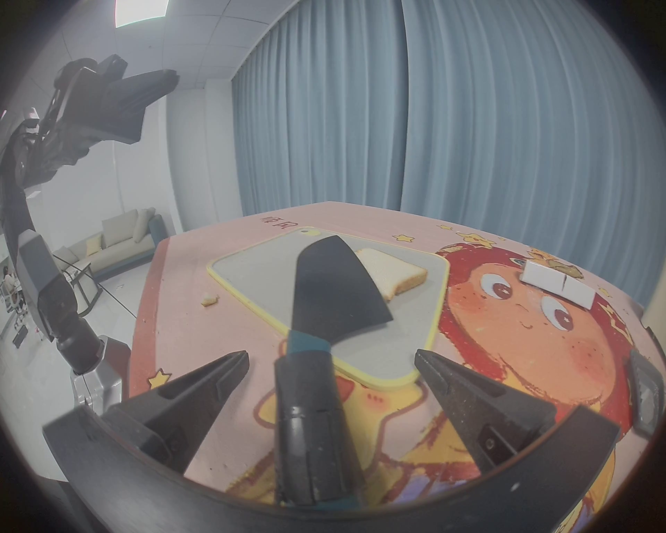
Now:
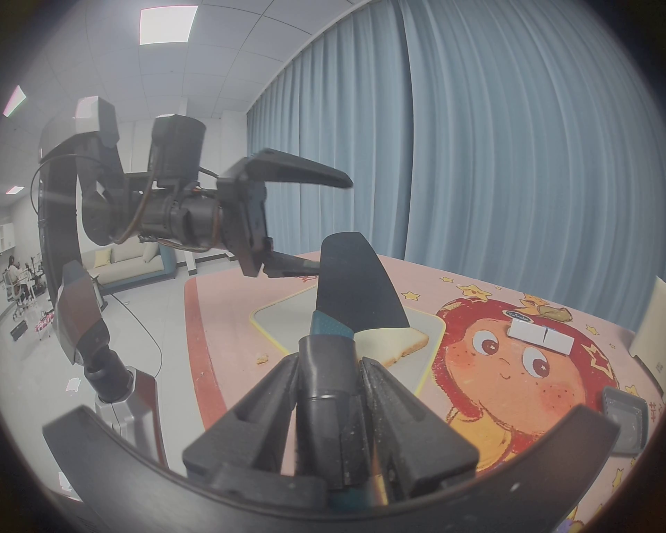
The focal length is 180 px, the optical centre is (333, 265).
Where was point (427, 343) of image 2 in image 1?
[425, 279]
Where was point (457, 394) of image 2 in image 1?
[468, 345]
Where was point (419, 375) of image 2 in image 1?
[413, 318]
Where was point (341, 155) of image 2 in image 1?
[331, 111]
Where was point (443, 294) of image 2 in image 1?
[441, 238]
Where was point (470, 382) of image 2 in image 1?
[485, 330]
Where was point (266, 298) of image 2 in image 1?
[235, 245]
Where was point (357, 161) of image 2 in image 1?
[349, 116]
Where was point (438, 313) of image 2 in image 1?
[437, 253]
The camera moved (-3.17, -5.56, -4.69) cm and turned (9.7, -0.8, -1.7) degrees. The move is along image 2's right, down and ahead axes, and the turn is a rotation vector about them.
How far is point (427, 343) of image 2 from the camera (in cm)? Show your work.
In image 1: (425, 279)
Lens distortion: too large to triangulate
Estimated depth ≈ 20.7 cm
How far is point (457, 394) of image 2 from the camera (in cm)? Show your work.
In image 1: (468, 345)
Lens distortion: too large to triangulate
Estimated depth ≈ 13.6 cm
